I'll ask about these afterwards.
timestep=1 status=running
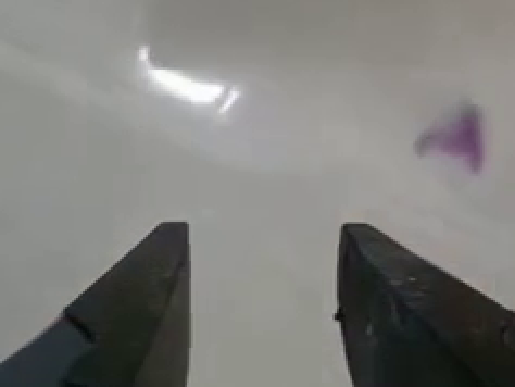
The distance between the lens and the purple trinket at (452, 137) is 10 inches.
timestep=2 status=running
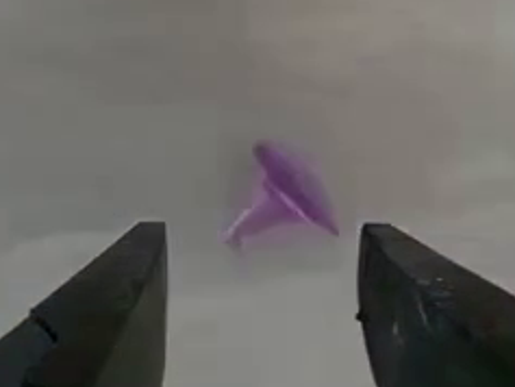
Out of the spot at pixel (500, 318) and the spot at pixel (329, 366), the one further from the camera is the spot at pixel (329, 366).
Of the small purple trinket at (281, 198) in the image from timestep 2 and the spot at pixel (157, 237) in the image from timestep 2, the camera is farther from the small purple trinket at (281, 198) in the image from timestep 2.
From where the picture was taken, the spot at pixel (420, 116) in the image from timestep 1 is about 10 inches away.
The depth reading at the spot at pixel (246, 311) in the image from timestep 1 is 11 inches.
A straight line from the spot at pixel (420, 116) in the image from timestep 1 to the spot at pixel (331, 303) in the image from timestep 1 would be 3 inches long.
